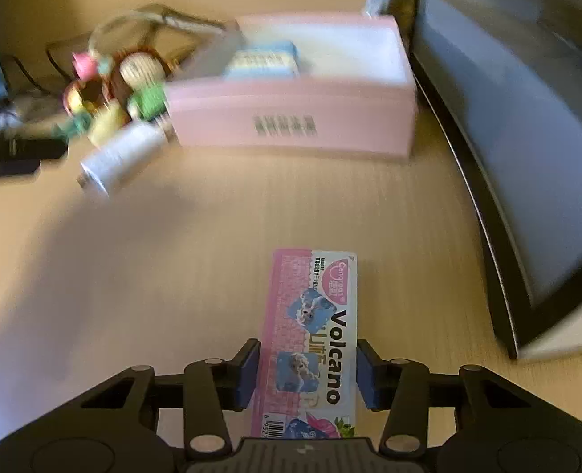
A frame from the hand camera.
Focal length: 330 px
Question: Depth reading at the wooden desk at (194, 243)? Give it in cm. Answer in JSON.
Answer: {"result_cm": 22.1}

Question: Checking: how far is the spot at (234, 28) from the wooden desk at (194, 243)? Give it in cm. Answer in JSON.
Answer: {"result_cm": 28.1}

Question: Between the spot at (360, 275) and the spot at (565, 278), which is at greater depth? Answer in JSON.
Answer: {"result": "spot at (360, 275)"}

